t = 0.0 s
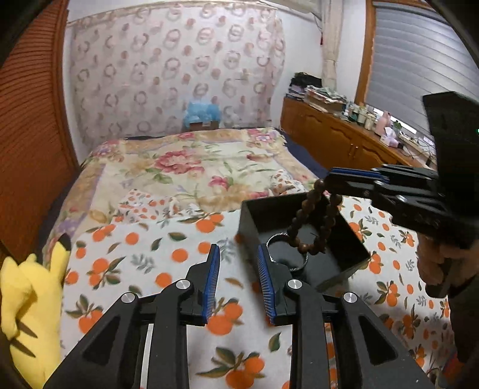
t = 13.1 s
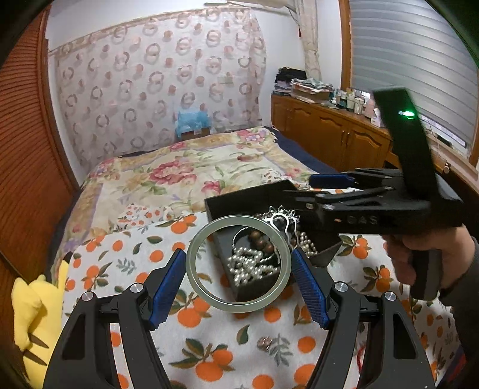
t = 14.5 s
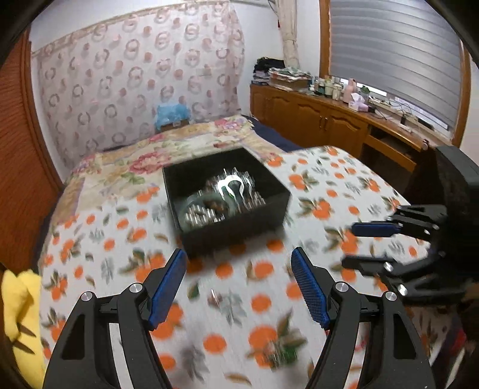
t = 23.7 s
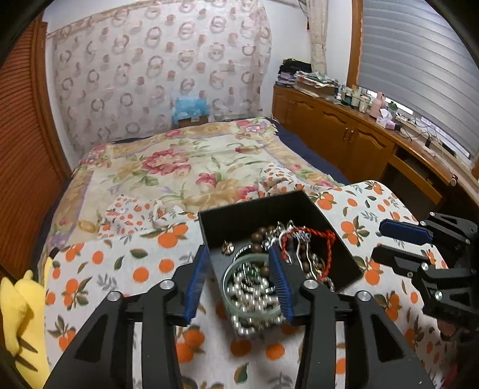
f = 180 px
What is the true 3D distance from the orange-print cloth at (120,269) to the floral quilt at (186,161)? Around 0.779 m.
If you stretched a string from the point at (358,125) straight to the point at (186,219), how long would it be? It comes to 1.333 m.
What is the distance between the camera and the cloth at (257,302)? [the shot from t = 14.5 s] Estimated at 0.165 m.
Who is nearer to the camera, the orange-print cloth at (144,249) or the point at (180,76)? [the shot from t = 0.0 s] The orange-print cloth at (144,249) sits closer.
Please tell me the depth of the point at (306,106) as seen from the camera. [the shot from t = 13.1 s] 1.521 m, roughly.
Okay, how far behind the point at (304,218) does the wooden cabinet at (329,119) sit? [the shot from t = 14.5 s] 0.980 m.
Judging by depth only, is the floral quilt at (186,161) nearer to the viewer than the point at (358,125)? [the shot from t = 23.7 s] yes
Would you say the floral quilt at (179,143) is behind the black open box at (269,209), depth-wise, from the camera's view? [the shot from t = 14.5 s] yes
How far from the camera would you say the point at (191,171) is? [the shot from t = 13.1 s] The depth is 0.973 m.
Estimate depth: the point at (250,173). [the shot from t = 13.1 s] Close to 0.915 m.
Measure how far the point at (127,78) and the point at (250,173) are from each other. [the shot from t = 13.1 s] Straight line: 1.620 m.
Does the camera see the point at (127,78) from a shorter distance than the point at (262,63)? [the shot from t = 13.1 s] yes
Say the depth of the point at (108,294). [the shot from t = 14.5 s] The point at (108,294) sits about 0.157 m away.
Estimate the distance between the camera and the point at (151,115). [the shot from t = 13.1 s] 1.602 m.
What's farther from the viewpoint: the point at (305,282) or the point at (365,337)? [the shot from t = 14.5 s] The point at (365,337) sits farther back.
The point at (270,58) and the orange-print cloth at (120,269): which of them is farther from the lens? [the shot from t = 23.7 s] I think the point at (270,58).
